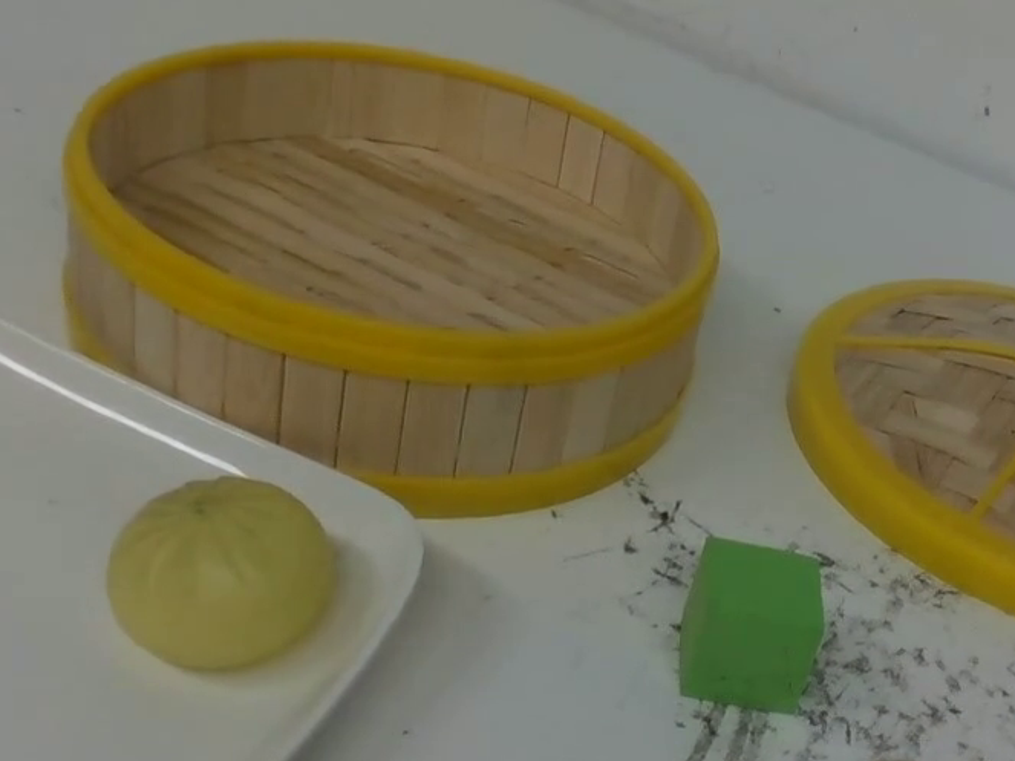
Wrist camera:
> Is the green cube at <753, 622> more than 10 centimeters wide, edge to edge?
Nope.
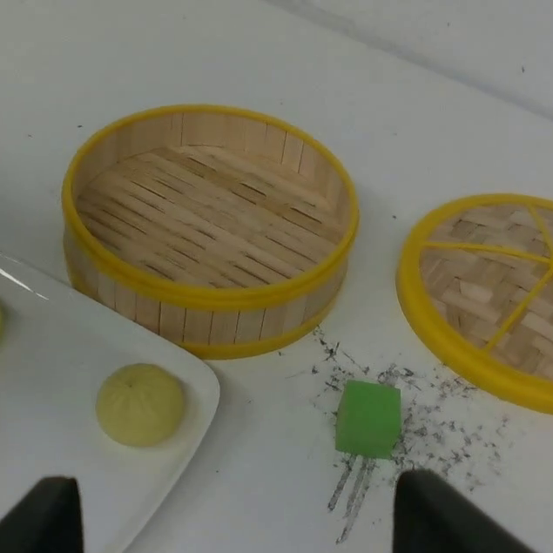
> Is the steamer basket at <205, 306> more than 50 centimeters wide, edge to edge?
Nope.
